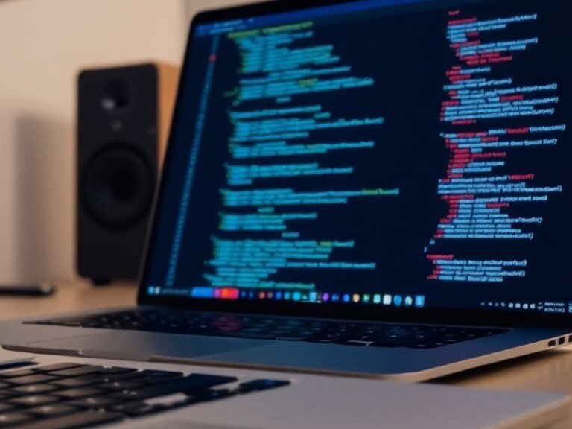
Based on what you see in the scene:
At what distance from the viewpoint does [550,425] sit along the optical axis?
0.40 m

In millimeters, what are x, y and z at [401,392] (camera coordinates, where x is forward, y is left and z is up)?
(414, -50, -78)

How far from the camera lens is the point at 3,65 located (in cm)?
153

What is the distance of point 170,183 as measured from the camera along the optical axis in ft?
3.12

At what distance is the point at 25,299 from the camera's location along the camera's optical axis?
1.20 meters

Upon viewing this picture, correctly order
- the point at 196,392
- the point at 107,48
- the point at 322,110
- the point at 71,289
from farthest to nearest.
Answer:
the point at 107,48, the point at 71,289, the point at 322,110, the point at 196,392

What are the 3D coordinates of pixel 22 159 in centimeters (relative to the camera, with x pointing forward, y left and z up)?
(156, 43, 9)

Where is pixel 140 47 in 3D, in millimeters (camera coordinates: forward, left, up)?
(1826, 280, 322)

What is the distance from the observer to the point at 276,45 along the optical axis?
0.91m

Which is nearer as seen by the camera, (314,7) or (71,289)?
(314,7)

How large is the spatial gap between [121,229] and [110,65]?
329 mm

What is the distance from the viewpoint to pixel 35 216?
1583 mm

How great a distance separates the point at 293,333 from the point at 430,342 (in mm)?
109

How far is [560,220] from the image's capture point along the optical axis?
69 centimetres

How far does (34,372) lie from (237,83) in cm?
51

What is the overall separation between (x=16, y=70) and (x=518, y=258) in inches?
42.7

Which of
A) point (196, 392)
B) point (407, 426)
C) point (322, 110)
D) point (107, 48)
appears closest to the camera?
point (407, 426)

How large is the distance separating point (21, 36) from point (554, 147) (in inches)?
43.3

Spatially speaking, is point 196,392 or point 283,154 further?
point 283,154

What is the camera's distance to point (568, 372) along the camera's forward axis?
560 mm

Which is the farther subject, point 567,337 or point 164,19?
point 164,19

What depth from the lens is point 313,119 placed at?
0.85 meters

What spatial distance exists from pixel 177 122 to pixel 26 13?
73 centimetres
